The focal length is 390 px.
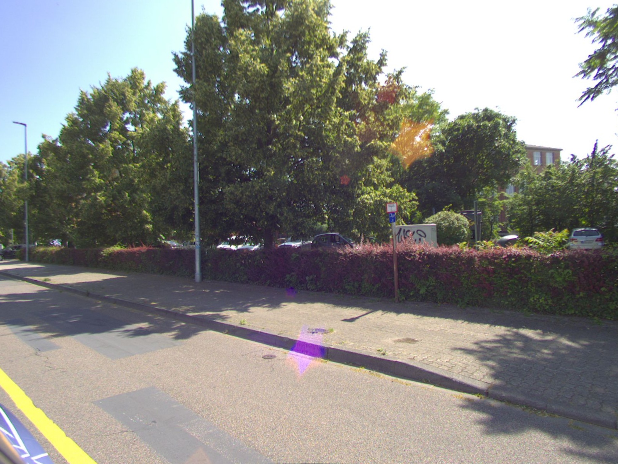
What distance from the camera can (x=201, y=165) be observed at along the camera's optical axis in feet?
41.9

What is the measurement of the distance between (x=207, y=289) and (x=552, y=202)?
1069 inches

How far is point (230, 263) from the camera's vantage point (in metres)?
11.7

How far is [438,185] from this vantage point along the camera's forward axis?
748 inches

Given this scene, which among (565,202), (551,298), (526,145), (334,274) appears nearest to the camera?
(551,298)

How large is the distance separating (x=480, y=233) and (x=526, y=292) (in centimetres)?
942

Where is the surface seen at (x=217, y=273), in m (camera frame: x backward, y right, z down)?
(-12.18, -2.88, 1.29)

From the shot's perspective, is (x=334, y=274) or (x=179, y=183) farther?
(x=179, y=183)

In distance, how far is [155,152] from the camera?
1465 cm

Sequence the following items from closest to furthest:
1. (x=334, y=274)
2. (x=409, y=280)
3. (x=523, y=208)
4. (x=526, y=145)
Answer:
(x=409, y=280), (x=334, y=274), (x=526, y=145), (x=523, y=208)

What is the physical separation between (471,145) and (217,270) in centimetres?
1599

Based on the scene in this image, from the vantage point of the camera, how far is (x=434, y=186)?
61.9 feet

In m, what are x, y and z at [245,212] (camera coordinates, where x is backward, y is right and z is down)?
(-11.86, -1.96, -0.60)

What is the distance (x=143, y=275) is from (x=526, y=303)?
1362cm

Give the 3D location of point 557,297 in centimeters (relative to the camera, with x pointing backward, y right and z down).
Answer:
(-619, 403, 103)

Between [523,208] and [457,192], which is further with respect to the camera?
[523,208]

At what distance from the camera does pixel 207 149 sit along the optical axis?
12.5 metres

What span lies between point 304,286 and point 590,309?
5.95 metres

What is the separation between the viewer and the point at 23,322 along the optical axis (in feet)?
25.4

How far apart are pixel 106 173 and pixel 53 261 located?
28.2 feet

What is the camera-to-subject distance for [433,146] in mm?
21095

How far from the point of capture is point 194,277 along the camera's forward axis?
1305 cm

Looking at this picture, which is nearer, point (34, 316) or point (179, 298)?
point (34, 316)
